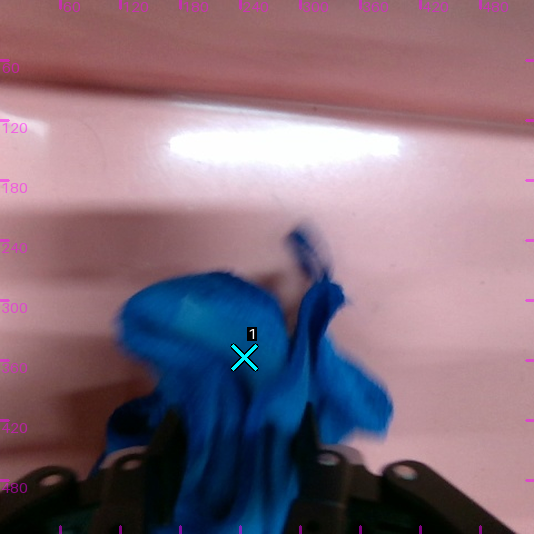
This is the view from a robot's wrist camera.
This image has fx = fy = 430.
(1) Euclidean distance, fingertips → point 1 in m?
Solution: 0.042
